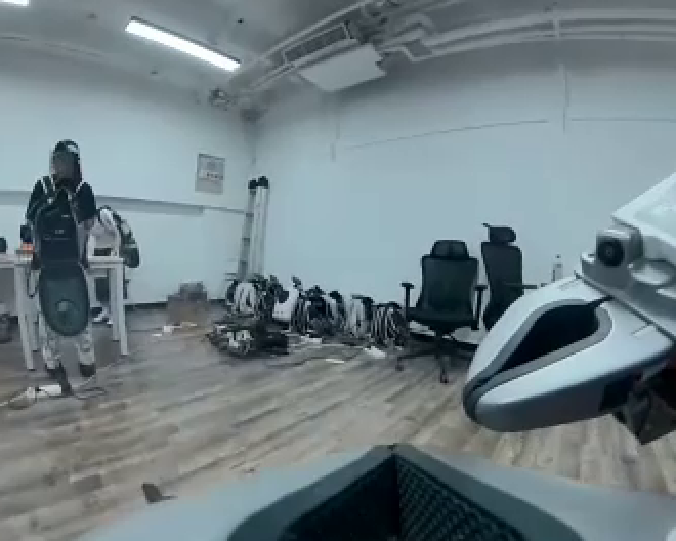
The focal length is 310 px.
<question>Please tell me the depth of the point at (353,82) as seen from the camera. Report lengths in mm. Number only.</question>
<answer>3371</answer>
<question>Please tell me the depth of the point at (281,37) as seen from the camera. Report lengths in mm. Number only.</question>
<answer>3355</answer>
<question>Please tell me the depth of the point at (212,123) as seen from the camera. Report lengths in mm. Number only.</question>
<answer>4428</answer>
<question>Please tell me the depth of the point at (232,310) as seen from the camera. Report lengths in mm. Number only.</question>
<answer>4071</answer>
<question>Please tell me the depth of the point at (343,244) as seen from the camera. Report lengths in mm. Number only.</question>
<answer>3732</answer>
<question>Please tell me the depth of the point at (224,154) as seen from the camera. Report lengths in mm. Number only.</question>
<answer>4659</answer>
